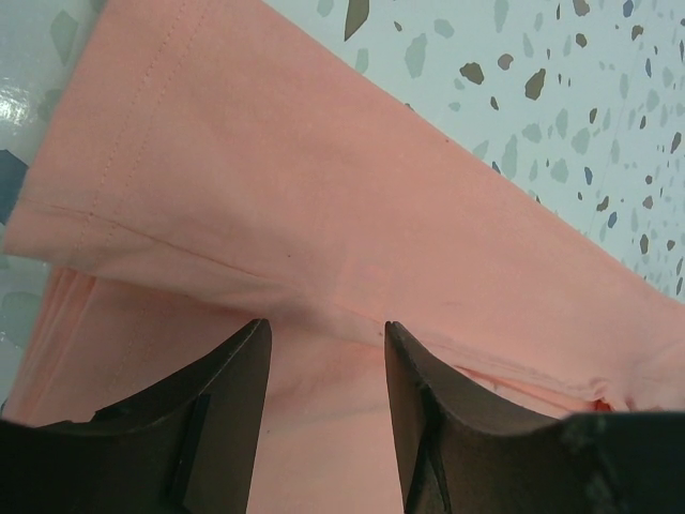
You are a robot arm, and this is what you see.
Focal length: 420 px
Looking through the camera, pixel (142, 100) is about 5.5 inches away.
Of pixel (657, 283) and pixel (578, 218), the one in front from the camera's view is pixel (578, 218).
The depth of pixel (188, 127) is 5.9 inches.
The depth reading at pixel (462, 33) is 8.6 inches.
